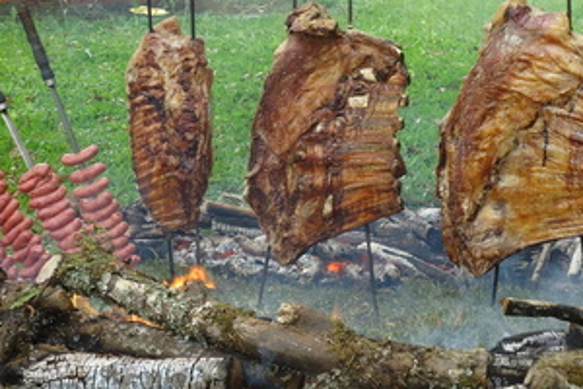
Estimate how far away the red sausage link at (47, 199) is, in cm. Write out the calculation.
Edges: (30, 205), (69, 200)
True size: about 15.6 cm
Size in pixels = sqrt((69 - 30)^2 + (205 - 200)^2) = 39 px
Focal length: about 1160 px
Distance from the camera = focal length * true size / size in pixels = 1160 * 15.6 / 39 = 464.0 cm
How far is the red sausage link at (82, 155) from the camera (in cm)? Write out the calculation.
Edges: (62, 164), (99, 150)
True size: about 15.1 cm
Size in pixels = sqrt((99 - 62)^2 + (164 - 150)^2) = 40 px
Distance from the camera = focal length * true size / size in pixels = 1160 * 15.1 / 40 = 437.9 cm
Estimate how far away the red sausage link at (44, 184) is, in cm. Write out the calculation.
Edges: (27, 190), (61, 187)
True size: about 13.3 cm
Size in pixels = sqrt((61 - 27)^2 + (190 - 187)^2) = 34 px
Distance from the camera = focal length * true size / size in pixels = 1160 * 13.3 / 34 = 453.8 cm
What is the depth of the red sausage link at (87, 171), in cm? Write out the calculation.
Edges: (70, 180), (105, 168)
True size: about 14.7 cm
Size in pixels = sqrt((105 - 70)^2 + (180 - 168)^2) = 37 px
Distance from the camera = focal length * true size / size in pixels = 1160 * 14.7 / 37 = 460.9 cm
